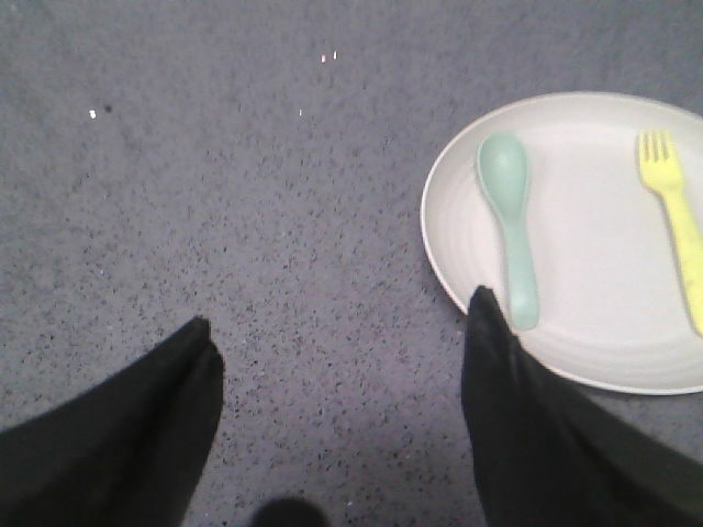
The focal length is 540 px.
Of the plate at 599,246 and the surface at 38,421, nearest the camera position is the surface at 38,421.
Measured from the camera, the surface at 581,317 is 32.7 centimetres away.
Seen from the camera, of the surface at 493,310 and the surface at 201,150 the further one is the surface at 201,150.
